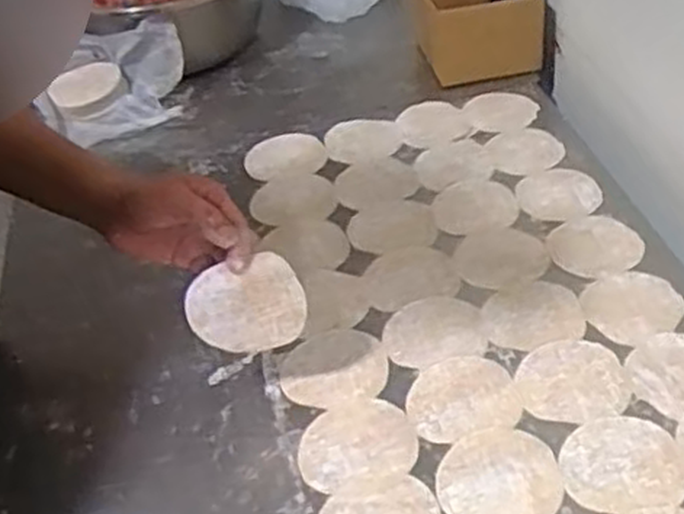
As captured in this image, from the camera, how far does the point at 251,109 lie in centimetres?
103.2

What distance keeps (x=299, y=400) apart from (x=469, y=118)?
405mm

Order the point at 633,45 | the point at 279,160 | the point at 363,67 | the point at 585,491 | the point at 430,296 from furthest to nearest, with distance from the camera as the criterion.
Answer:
the point at 363,67
the point at 279,160
the point at 633,45
the point at 430,296
the point at 585,491

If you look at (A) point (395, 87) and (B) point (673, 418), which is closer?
(B) point (673, 418)

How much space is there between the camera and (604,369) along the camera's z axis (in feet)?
2.164

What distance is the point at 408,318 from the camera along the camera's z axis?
73.3 cm

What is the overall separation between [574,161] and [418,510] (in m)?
0.416

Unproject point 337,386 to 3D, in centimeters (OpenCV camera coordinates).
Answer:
(-0.2, 10.3, 69.2)

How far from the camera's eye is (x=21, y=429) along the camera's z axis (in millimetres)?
714

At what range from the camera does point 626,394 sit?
2.094ft

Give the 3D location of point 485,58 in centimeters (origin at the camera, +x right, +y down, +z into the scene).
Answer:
(17.1, -23.8, 98.7)

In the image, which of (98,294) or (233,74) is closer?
(98,294)

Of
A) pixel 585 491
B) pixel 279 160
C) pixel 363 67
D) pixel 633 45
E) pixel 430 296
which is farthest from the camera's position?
pixel 363 67

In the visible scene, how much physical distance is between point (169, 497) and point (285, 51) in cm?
64.6

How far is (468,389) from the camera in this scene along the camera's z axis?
66.9cm

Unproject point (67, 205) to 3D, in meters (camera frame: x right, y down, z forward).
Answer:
(-0.212, -0.041, 0.686)

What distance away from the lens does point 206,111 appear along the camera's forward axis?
1.043 m

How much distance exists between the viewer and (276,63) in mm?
1102

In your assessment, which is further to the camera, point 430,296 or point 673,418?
point 430,296

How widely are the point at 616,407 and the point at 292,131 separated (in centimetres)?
49.5

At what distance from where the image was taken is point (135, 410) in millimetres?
713

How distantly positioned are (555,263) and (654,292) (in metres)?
0.093

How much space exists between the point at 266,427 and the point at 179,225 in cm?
17.1
